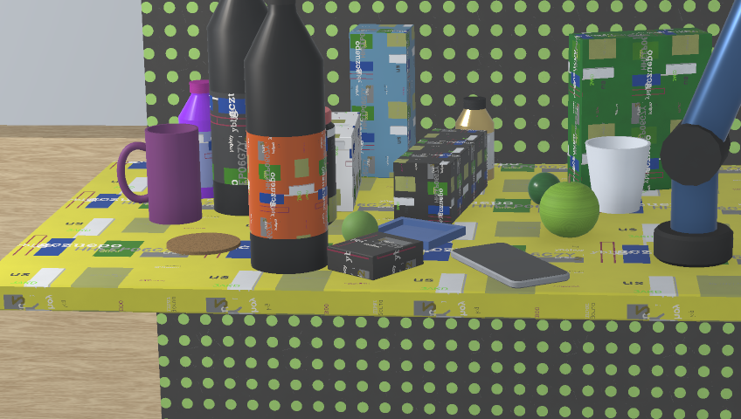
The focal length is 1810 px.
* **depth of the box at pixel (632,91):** 2.32 m
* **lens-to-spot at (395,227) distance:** 2.18 m
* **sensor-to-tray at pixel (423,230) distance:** 2.16 m
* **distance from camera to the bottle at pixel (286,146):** 1.97 m
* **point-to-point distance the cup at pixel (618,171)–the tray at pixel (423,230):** 0.26 m
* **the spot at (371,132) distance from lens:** 2.44 m
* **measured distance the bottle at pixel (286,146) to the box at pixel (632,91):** 0.56 m
